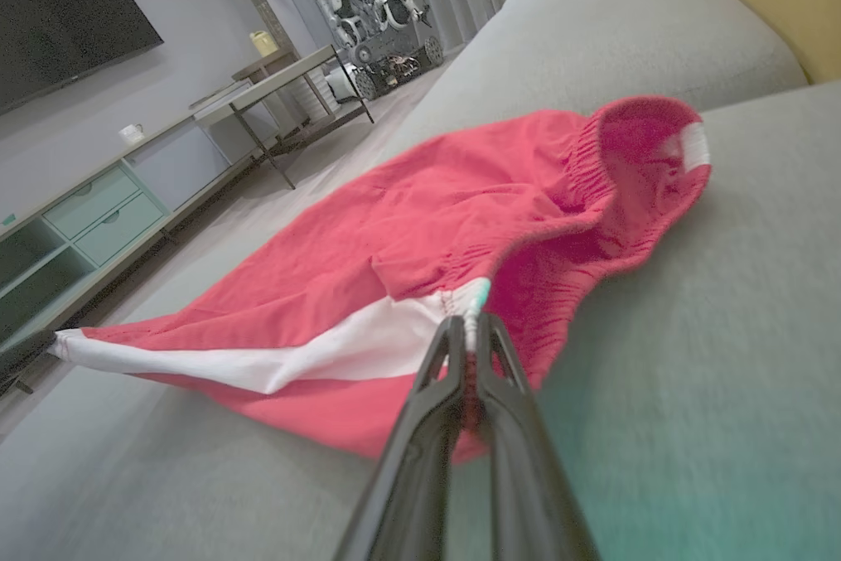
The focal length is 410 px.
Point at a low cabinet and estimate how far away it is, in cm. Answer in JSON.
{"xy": [84, 213], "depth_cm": 172.8}
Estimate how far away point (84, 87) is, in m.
2.005
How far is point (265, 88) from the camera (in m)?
1.856
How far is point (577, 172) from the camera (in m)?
0.182
